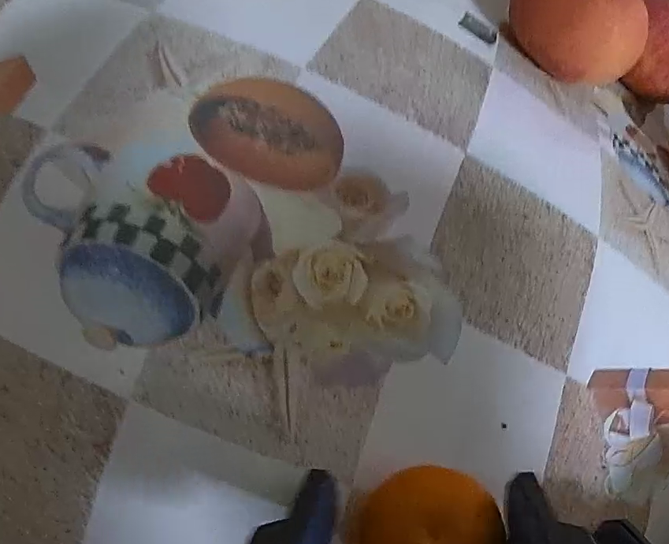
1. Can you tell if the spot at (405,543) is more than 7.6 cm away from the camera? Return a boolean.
true
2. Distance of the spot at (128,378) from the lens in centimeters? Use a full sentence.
The camera sees the spot at (128,378) at a depth of 11.9 cm.
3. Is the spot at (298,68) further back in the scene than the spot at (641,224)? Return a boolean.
false
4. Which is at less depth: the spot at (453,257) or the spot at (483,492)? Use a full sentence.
Looking at the spot at (453,257) and the spot at (483,492), what sits nearer the lens is the spot at (483,492).
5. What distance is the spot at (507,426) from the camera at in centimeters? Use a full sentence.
Relative to the camera, the spot at (507,426) sits at a depth of 14.5 cm.
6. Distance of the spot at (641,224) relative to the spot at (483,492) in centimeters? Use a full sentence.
Taking depth into account, the spot at (483,492) and the spot at (641,224) are 16.2 cm apart.
